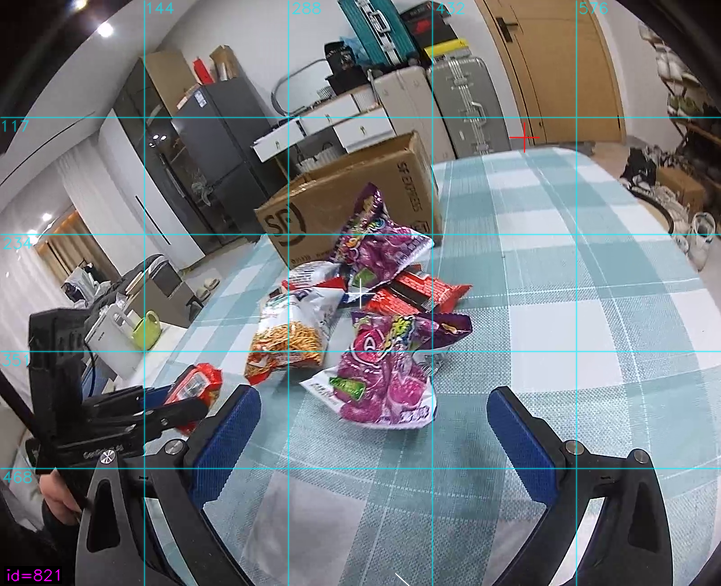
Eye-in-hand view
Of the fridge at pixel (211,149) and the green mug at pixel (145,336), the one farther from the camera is the fridge.
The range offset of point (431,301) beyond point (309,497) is 1.8 inches.
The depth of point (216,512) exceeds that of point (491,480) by 1.4 inches.
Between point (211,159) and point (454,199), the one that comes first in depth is point (454,199).
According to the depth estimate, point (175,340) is 26.3 inches from the camera.
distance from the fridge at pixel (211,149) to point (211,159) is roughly 3.8 inches
